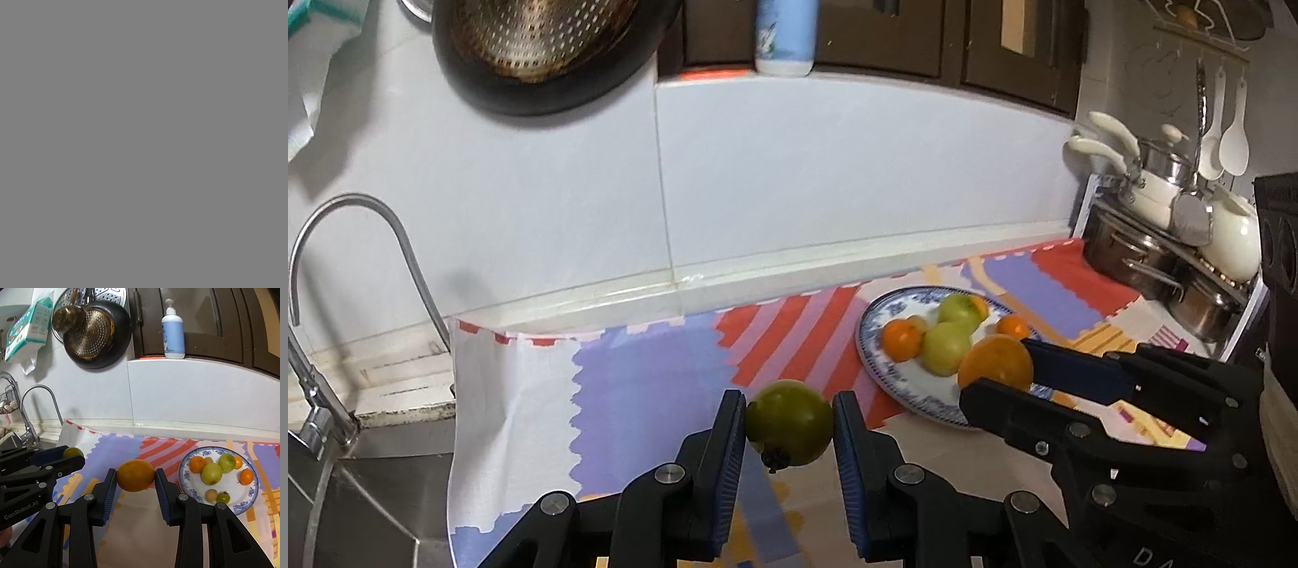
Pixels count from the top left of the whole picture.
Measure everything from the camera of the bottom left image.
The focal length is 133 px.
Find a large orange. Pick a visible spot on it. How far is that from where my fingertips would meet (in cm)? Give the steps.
Where the fingertips would meet: at (137, 472), depth ~ 12.9 cm
Large orange: at (135, 475), depth ~ 10.7 cm
Forward = object depth - fingertip depth = 10.7 - 12.9 = -2.2 cm
Right of the fingertips ~ -0.1 cm
Down from the fingertips ~ -0.4 cm
Straight-line distance = sqrt(forward**2 + right**2 + down**2) = sqrt((-2.2)**2 + (-0.1)**2 + (-0.4)**2) = 2.2 cm
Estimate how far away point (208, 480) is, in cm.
23.7
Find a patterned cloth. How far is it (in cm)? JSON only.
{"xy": [111, 447], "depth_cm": 41.3}
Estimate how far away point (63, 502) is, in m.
0.245
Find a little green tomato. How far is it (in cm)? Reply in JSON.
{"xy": [222, 497], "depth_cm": 19.7}
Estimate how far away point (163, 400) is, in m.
0.367
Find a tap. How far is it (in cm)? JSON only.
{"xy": [29, 429], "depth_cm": 47.6}
